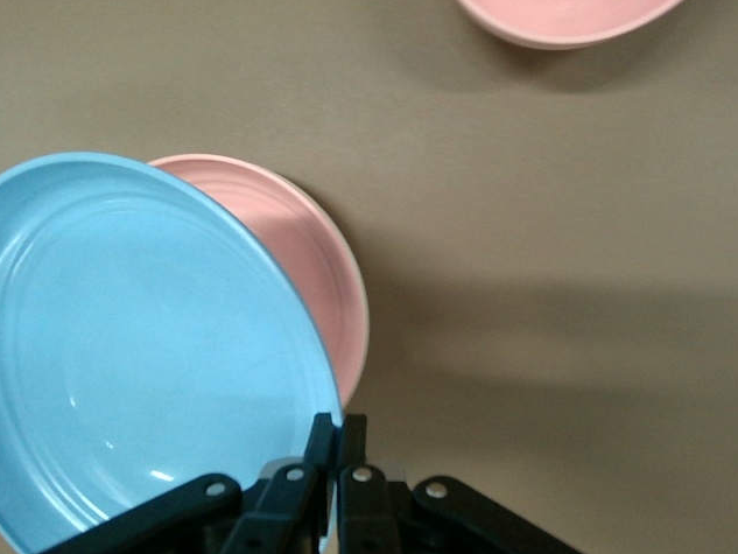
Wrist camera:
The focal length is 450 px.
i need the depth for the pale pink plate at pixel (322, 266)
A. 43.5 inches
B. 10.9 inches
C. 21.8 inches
B.
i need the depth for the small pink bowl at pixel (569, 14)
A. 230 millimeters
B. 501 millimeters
A.
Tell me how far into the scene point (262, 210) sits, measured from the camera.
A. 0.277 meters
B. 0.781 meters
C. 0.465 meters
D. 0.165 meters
A.
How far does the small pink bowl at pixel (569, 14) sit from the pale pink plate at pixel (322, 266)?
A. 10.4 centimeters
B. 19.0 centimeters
B.
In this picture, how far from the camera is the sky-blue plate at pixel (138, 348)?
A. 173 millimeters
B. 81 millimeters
A.
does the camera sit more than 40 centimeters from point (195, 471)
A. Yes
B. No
B.
